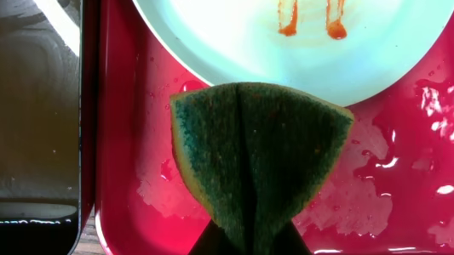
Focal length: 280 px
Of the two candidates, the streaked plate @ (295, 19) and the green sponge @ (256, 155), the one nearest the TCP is the green sponge.
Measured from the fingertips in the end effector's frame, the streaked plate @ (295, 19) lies 0.025 metres to the right, 0.055 metres up and 0.096 metres forward.
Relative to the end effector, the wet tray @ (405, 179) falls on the right.
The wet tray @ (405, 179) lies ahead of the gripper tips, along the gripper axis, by 0.075 metres.
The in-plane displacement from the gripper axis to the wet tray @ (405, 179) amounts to 0.102 metres to the right and 0.042 metres down.
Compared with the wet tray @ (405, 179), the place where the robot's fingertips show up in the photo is lower.
